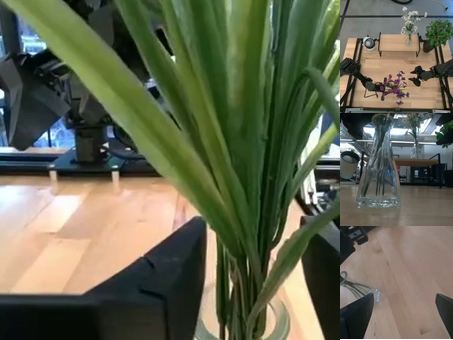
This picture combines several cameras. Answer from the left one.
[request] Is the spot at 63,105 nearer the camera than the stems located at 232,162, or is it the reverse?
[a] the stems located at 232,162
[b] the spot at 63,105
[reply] [a]
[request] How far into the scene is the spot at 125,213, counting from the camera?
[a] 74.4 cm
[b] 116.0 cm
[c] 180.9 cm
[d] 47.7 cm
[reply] [d]
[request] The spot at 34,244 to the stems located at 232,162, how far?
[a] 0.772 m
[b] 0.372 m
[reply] [b]
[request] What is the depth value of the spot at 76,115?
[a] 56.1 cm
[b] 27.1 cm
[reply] [a]
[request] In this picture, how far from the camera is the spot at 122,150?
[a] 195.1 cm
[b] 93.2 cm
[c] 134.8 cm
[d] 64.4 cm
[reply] [d]
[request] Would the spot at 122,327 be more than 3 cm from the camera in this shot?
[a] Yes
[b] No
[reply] [a]
